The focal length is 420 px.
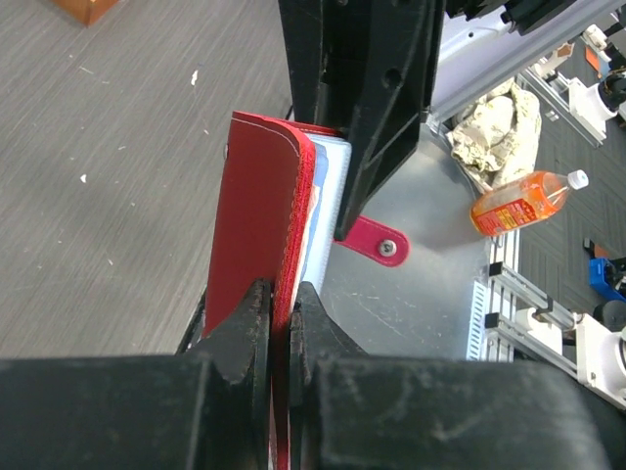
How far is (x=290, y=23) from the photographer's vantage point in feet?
0.63

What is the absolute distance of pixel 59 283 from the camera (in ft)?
1.44

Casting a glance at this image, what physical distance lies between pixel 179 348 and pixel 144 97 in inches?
13.34

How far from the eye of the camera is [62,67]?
20.15 inches

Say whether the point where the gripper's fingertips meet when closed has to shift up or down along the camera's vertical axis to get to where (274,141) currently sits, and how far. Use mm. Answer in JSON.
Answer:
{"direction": "up", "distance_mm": 49}

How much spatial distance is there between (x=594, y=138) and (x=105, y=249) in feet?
4.75

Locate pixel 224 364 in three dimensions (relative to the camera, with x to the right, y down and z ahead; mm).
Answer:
(-16, 23, 75)

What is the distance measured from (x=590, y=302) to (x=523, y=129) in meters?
2.42

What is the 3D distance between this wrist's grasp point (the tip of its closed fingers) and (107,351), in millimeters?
379

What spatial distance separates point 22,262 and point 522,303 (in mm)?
889

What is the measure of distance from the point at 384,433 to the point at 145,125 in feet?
1.94

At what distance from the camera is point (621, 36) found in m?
0.84

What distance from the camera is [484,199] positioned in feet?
2.91

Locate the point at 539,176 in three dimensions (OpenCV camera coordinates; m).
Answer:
(0.413, -0.107, 0.799)

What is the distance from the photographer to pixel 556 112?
1314 mm

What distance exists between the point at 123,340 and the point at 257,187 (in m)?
0.39

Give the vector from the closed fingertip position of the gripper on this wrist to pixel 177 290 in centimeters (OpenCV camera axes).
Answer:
(-15.4, 4.9, 36.0)

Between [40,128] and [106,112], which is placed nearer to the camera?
[40,128]

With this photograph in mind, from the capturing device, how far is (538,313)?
89.8 cm

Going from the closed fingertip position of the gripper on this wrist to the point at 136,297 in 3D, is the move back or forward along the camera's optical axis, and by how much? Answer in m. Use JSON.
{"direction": "forward", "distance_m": 0.330}

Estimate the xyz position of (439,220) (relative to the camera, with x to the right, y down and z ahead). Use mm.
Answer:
(244, -28, 837)

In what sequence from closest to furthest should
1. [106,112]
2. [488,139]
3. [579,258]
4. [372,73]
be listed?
[372,73] → [106,112] → [488,139] → [579,258]

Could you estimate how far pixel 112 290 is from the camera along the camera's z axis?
18.35 inches

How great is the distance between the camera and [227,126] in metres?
0.63

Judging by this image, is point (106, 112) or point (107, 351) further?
point (106, 112)

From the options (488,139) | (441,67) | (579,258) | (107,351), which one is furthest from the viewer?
(579,258)

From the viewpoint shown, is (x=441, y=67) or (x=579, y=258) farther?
(x=579, y=258)
